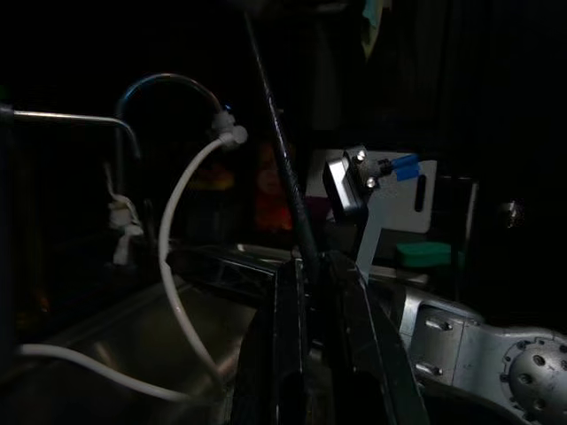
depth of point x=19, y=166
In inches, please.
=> 13.9 inches.
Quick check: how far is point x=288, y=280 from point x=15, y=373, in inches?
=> 15.2 inches.
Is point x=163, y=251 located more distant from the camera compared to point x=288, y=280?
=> Yes.
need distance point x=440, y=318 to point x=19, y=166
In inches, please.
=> 15.6 inches.
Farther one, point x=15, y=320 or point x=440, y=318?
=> Point x=15, y=320.
